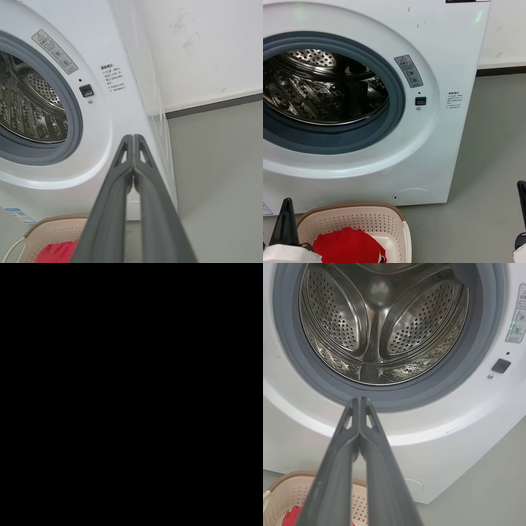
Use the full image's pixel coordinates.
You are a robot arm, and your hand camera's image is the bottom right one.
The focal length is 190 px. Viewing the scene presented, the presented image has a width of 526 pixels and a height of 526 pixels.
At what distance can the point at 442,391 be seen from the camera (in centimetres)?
37.9

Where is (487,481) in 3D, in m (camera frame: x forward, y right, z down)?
(0.809, 0.356, 0.339)

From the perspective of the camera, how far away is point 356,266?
56.1cm

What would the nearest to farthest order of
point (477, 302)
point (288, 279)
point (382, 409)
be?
1. point (288, 279)
2. point (477, 302)
3. point (382, 409)

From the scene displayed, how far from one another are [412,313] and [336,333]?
0.906 feet

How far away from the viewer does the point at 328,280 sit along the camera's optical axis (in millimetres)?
592

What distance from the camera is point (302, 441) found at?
41.4 cm

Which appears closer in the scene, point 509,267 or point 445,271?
point 509,267

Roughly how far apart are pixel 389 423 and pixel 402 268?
467 millimetres

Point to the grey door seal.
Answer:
[388,397]

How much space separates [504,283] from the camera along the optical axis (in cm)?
28.0

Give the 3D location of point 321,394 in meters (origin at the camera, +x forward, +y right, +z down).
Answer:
(0.370, -0.144, 0.000)

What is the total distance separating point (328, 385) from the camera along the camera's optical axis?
360 millimetres

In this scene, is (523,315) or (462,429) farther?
(462,429)

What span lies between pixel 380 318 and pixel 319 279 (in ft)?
0.78

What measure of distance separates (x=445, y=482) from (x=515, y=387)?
12.12 inches

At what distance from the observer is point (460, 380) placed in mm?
368

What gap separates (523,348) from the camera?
1.106ft
